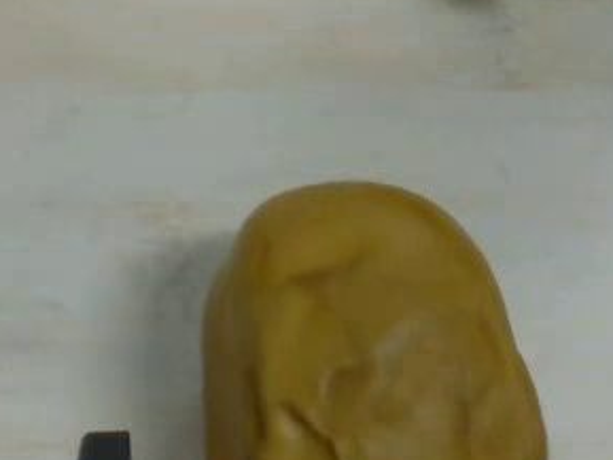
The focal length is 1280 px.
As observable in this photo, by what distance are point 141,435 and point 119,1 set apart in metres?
0.089

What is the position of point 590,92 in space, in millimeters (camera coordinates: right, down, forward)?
(57, -28, 270)

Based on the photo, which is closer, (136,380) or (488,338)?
(488,338)

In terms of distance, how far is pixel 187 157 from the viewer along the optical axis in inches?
9.80

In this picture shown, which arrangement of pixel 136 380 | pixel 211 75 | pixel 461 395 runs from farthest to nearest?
pixel 211 75
pixel 136 380
pixel 461 395

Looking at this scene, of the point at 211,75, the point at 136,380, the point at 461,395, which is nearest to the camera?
the point at 461,395

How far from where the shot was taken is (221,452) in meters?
0.195

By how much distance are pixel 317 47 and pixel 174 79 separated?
30 mm

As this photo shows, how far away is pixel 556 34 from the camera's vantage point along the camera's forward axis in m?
0.273

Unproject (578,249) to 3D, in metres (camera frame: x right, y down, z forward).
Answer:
(0.053, 0.004, 0.257)

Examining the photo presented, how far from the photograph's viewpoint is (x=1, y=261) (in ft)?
0.769

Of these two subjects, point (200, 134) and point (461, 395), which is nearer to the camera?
point (461, 395)

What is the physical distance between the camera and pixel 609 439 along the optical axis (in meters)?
0.244

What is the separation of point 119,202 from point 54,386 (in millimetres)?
38

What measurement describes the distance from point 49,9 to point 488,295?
0.111 meters

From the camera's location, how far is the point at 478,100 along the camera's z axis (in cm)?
26.5

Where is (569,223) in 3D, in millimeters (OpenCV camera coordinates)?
(51, -1, 259)

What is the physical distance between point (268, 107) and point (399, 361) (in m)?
0.085

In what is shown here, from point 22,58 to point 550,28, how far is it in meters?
0.108

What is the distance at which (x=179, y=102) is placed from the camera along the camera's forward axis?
253mm

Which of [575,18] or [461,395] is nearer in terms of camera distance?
[461,395]

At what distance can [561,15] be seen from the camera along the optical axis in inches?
10.84

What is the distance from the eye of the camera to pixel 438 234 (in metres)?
0.199
